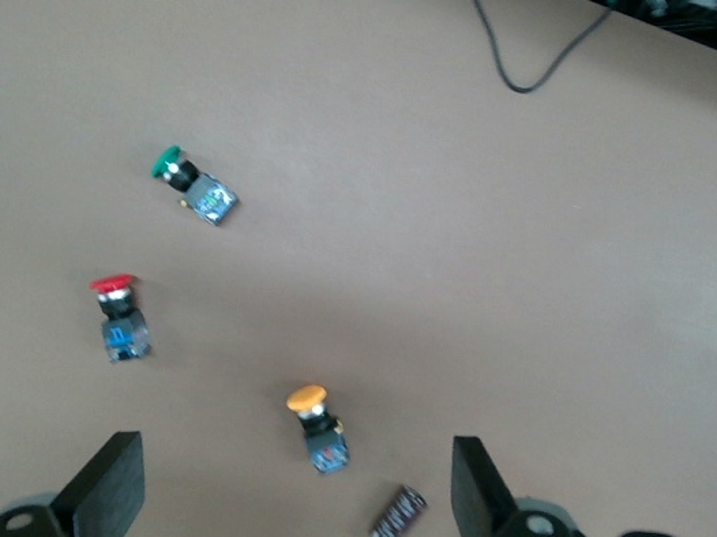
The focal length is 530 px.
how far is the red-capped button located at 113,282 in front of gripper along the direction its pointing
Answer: 32.5 centimetres
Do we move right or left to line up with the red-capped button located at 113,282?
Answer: Left
